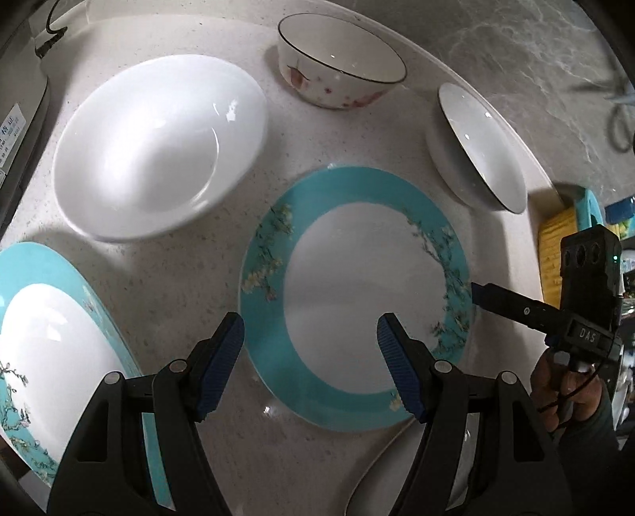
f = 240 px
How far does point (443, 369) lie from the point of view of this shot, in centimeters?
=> Approx. 6.9 centimeters.
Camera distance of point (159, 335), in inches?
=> Approx. 4.9 inches.
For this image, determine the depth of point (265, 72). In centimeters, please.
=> Approx. 18.5 centimeters.
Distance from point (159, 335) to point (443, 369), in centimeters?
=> Approx. 15.1 centimeters.
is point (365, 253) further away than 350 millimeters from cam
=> Nope.
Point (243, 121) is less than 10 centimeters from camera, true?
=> Nope.
